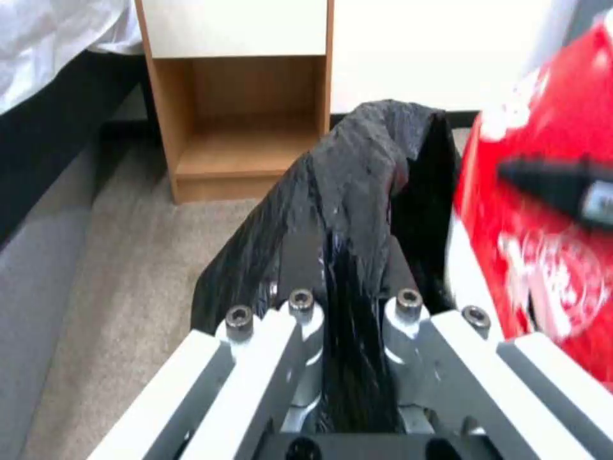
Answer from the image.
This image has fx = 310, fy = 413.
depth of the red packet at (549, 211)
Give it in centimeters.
13.5 centimeters.

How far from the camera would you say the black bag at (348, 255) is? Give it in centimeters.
10.9 centimeters.

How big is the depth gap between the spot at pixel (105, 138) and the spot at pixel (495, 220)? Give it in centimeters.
88.6 centimeters.

